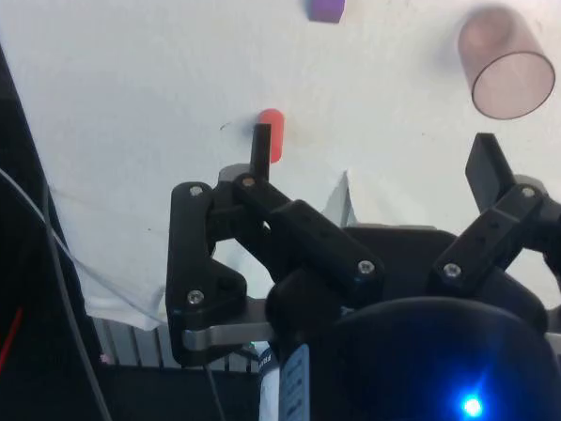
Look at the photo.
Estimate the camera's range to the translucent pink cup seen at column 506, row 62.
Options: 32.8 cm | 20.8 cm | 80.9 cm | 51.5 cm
51.5 cm
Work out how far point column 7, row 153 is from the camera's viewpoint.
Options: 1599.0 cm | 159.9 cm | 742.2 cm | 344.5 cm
159.9 cm
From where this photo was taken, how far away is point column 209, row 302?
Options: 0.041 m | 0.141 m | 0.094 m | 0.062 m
0.141 m
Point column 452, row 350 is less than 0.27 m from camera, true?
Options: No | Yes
Yes
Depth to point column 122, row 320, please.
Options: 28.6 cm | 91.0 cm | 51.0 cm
91.0 cm
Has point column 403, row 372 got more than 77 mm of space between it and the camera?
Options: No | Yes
Yes
